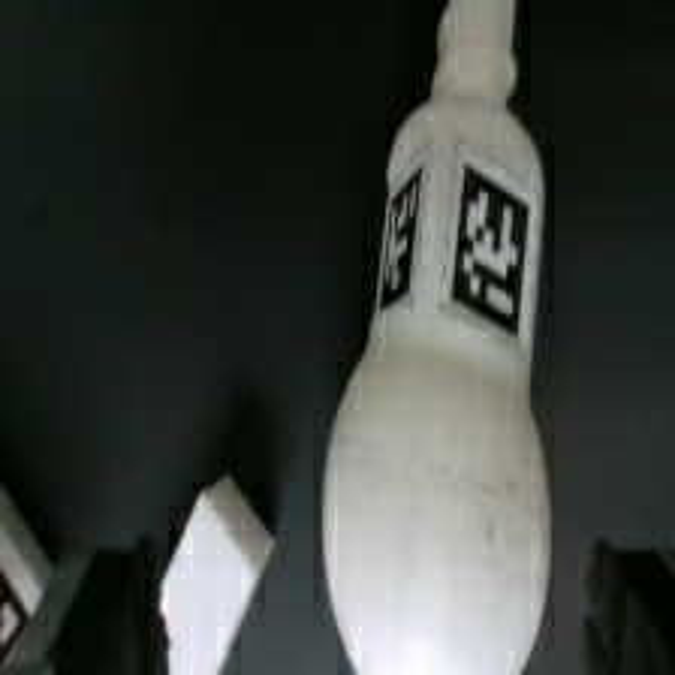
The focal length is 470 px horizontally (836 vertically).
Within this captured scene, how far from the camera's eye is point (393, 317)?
0.394 feet

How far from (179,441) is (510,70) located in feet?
0.407

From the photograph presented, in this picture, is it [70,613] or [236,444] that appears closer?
[70,613]

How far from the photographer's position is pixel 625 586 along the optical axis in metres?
0.073

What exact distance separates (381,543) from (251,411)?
0.071m

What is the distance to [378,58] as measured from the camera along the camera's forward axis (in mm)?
165

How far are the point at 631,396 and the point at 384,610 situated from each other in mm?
106

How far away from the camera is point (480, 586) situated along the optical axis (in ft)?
0.326

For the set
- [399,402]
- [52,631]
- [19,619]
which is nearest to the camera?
[52,631]

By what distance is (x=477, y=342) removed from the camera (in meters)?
0.113

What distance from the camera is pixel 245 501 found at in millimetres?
158

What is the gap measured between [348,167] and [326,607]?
0.085 meters

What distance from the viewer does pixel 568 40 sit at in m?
0.164

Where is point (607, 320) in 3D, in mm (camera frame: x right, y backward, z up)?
(89, -161, 2)

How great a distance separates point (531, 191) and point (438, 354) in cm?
3.9

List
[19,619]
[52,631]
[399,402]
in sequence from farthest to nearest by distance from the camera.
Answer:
1. [19,619]
2. [399,402]
3. [52,631]

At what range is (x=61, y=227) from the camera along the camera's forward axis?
0.166 m

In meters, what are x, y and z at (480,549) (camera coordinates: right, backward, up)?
(0.029, -0.100, -0.026)

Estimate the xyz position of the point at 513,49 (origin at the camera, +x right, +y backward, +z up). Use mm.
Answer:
(59, -164, 55)

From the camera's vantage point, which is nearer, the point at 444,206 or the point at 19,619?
the point at 444,206

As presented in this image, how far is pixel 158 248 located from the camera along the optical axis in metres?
0.165

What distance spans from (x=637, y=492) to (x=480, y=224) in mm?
87
